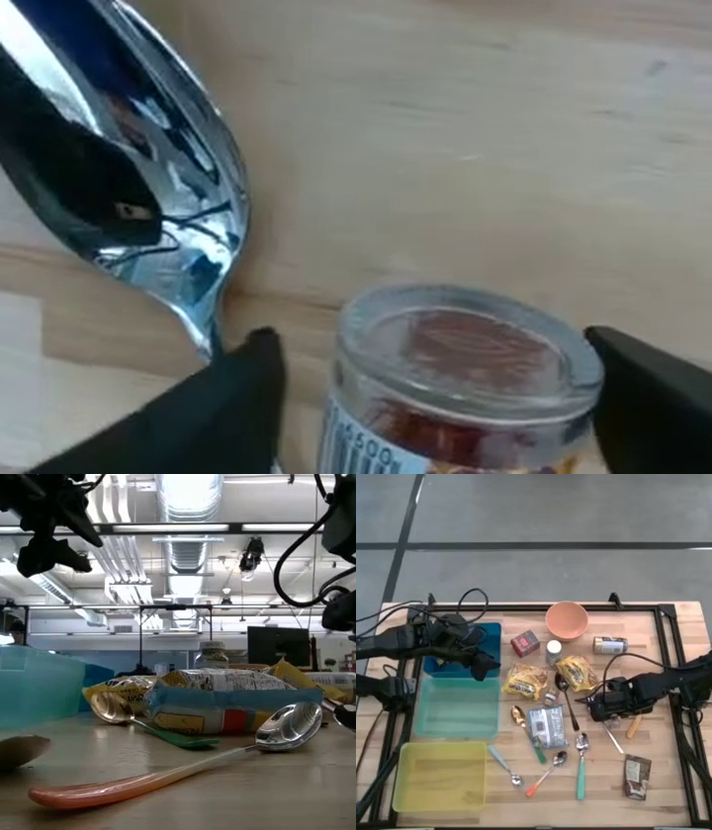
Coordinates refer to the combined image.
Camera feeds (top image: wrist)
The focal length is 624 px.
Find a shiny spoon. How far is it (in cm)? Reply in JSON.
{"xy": [103, 134], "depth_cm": 9.4}
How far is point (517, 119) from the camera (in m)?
0.11
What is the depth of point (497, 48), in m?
0.10
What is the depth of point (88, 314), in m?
0.13
